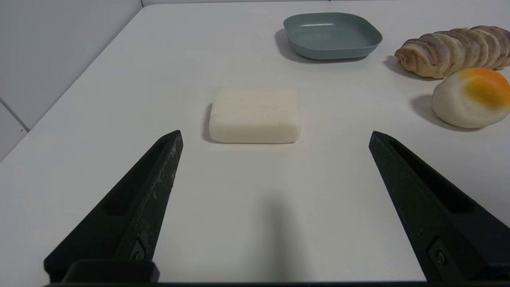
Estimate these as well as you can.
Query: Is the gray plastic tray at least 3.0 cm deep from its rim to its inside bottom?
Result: no
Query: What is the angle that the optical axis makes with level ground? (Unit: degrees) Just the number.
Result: 45
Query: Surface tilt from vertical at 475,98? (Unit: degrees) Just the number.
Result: 40
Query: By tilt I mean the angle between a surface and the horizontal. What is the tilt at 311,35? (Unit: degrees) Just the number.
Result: 8
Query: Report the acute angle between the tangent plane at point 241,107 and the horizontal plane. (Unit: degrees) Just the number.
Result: 3
